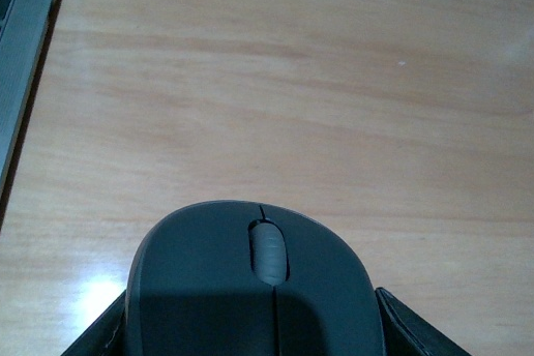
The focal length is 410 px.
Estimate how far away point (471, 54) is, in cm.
23.2
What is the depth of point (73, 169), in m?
0.143
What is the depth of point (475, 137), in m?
0.194
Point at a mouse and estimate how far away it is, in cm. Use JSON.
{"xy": [254, 355], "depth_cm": 7.7}
